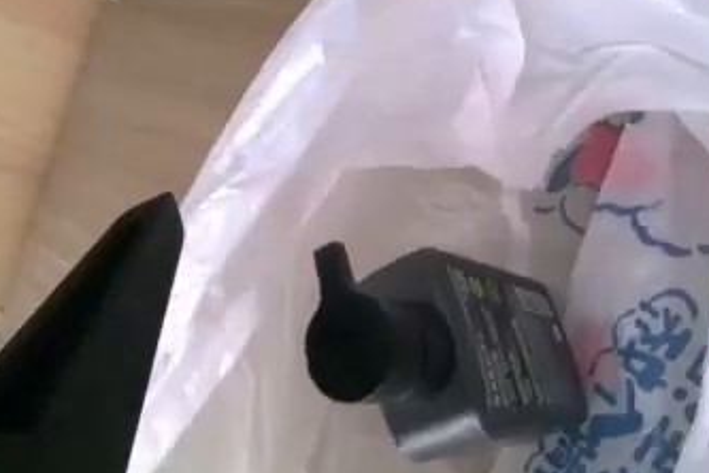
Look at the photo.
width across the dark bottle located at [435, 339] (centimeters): 6
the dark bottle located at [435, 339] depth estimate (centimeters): 20
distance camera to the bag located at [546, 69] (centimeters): 24
